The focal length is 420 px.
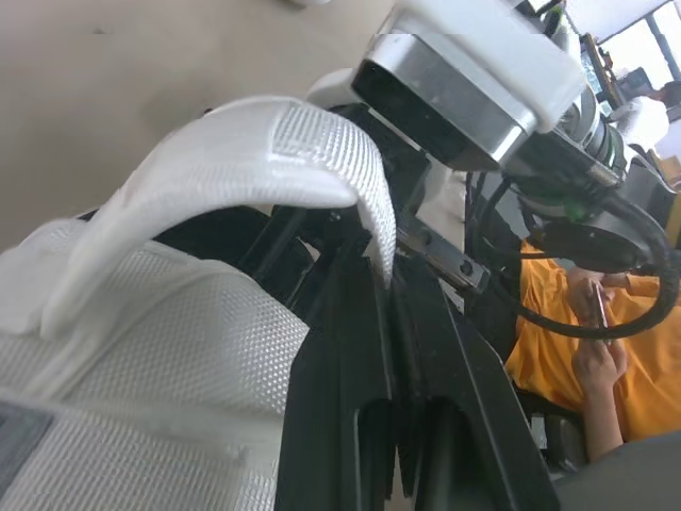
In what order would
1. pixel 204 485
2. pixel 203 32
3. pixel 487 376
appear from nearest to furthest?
pixel 487 376, pixel 204 485, pixel 203 32

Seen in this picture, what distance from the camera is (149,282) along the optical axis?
0.09 m

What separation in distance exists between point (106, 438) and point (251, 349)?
0.109ft

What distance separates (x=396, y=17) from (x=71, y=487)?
11.4 cm

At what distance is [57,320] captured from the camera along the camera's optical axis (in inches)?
3.26

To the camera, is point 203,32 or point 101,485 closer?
point 101,485

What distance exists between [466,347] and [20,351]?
0.09 m

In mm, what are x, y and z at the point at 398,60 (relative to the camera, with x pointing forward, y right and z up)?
(90, 12, 42)

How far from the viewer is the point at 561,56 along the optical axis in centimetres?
9.0

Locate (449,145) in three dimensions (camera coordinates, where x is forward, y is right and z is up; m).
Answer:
(0.100, 0.025, 0.026)

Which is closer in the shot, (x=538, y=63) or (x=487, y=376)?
(x=487, y=376)

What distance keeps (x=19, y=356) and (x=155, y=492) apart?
0.126 feet

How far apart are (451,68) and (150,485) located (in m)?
0.11

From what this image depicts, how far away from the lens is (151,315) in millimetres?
89

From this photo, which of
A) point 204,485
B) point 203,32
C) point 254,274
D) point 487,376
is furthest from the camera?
point 203,32

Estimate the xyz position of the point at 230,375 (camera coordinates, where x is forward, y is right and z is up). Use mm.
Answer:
(94, -26, -27)

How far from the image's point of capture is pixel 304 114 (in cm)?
8.1

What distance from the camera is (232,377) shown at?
0.09 m

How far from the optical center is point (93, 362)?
3.31 inches

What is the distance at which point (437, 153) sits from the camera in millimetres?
107

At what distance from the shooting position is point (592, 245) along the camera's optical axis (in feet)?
0.83

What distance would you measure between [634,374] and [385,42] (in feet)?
3.29

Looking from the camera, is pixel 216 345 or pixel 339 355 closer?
pixel 339 355
